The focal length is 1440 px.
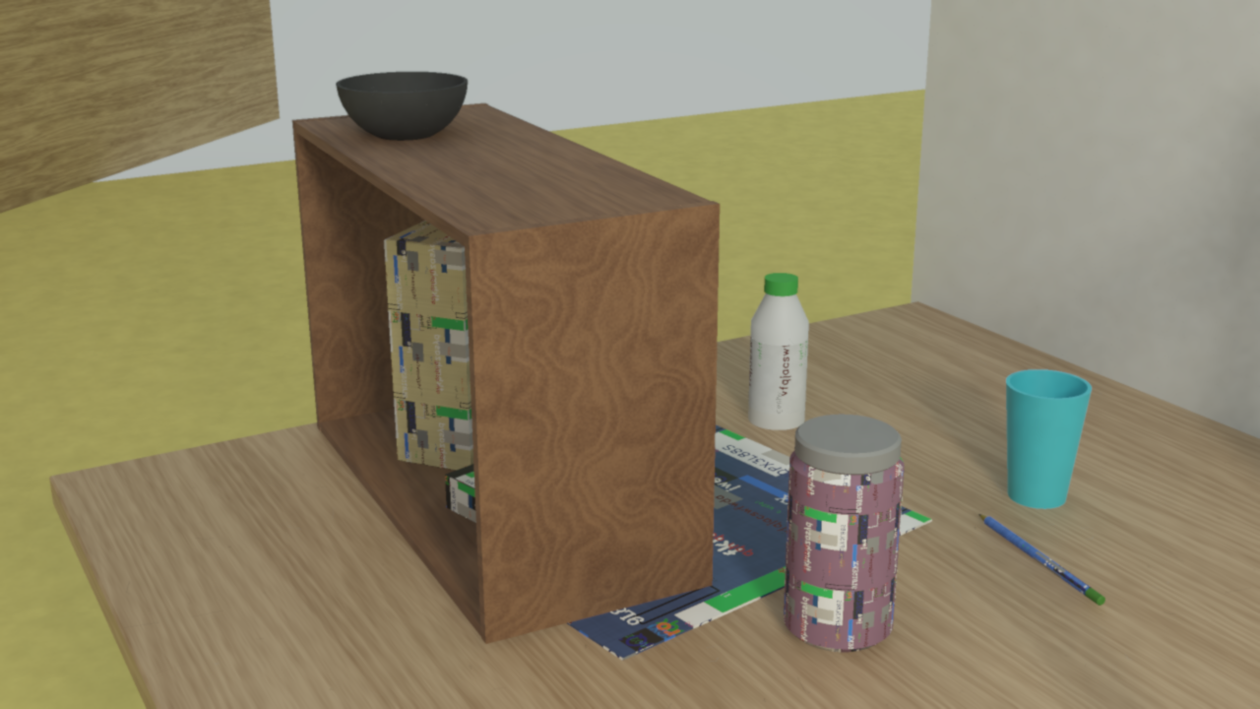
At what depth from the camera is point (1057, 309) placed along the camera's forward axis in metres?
1.455

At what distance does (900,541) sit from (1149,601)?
7.16 inches

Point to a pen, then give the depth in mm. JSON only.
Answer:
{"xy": [1044, 560], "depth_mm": 1047}

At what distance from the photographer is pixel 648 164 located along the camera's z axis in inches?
211.19

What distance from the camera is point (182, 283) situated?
3976 millimetres

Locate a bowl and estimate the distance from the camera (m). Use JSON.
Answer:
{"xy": [404, 107], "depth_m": 1.084}

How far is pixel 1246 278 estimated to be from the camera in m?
1.253

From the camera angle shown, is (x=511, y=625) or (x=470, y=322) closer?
(x=470, y=322)

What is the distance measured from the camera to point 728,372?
1.427 m

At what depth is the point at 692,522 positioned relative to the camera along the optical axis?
3.270 feet

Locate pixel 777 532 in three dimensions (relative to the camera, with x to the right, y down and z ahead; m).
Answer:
(0.112, 0.136, 1.099)

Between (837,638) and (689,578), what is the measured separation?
124 millimetres

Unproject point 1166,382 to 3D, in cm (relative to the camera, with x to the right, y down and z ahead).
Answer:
(50.4, 2.6, 134.9)

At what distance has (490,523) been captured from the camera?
922mm

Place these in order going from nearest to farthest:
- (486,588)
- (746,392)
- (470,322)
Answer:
(470,322), (486,588), (746,392)

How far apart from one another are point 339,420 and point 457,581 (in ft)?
1.062

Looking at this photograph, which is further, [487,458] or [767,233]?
[767,233]

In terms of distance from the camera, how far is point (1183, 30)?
126.5cm

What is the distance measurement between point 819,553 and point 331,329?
0.536m
